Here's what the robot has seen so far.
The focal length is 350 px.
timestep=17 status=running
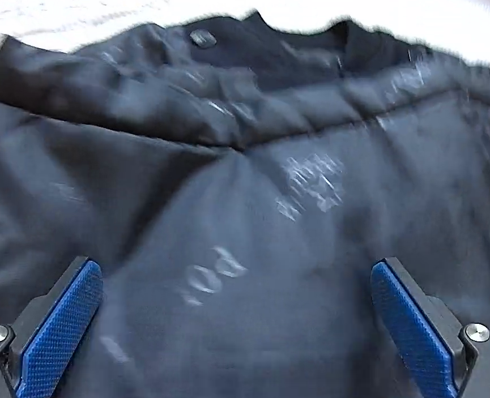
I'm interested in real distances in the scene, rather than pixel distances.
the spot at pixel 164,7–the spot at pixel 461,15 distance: 43 cm
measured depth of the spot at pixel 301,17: 34 cm
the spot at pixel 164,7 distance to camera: 31 cm
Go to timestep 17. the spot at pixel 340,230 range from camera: 12 cm
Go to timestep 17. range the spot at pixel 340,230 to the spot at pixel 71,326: 10 cm
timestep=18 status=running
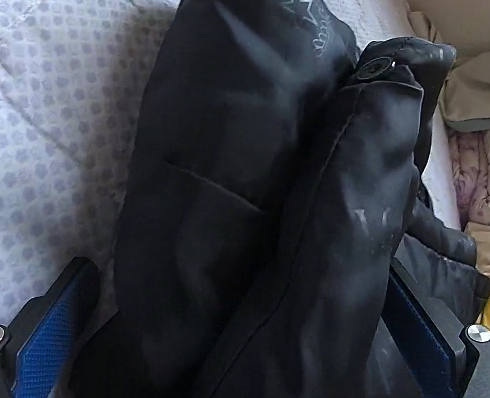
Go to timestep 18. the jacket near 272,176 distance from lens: 9 cm
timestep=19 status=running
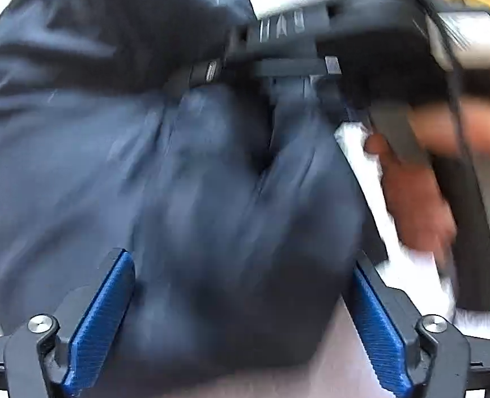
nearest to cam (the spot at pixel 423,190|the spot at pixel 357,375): the spot at pixel 423,190
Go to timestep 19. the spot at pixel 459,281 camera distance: 13 cm
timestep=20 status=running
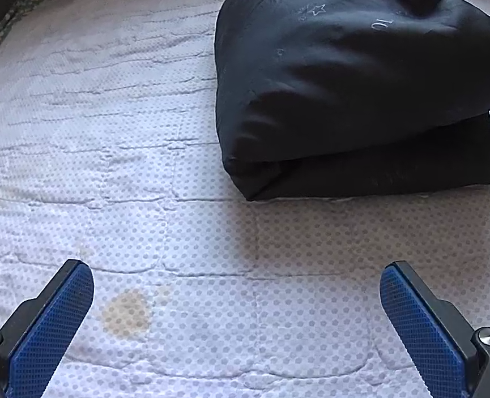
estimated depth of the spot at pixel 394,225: 25 cm
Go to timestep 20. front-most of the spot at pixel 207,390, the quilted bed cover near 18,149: the spot at pixel 207,390
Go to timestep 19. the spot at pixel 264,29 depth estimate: 13 cm
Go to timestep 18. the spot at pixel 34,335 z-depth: 7 cm
